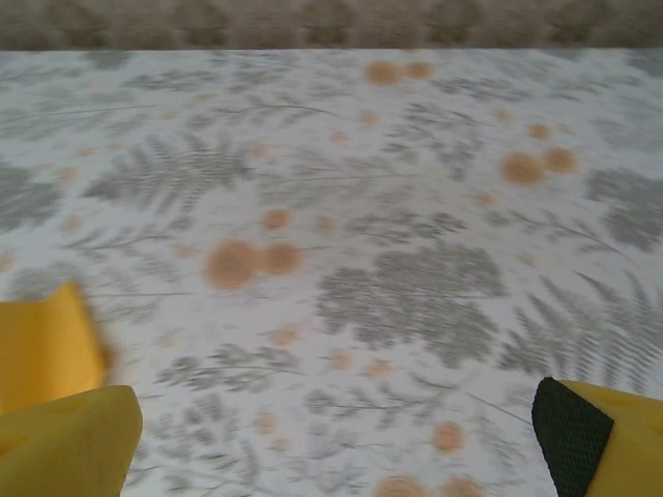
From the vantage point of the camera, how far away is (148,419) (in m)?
0.289

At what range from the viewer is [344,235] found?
0.355m

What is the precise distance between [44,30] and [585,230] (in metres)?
0.599

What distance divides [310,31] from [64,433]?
1.548 feet

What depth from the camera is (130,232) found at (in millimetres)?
358

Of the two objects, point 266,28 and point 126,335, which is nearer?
point 126,335

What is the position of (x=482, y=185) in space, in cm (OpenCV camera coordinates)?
(13.8, -5.8, 37.7)

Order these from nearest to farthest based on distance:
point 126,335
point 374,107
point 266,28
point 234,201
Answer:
1. point 126,335
2. point 234,201
3. point 374,107
4. point 266,28

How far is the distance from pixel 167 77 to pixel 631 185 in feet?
1.597

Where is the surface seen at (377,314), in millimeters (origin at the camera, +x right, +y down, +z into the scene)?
(34, 53, 323)

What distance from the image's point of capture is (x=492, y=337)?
1.032ft

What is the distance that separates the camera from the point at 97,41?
460mm

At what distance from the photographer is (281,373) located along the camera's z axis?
0.995ft

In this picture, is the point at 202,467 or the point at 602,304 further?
the point at 602,304

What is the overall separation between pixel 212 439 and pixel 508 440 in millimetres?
208

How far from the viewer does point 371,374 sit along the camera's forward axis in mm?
303

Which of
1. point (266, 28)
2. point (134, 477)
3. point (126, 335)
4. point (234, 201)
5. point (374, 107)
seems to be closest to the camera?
point (134, 477)

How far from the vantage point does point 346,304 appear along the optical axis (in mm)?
327

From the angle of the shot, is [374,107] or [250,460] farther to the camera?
[374,107]

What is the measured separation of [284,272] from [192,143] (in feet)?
0.564

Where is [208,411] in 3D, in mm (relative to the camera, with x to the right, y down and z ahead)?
(-91, 118, 291)

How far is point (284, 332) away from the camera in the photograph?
1.040ft

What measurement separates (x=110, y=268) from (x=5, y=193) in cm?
14.3
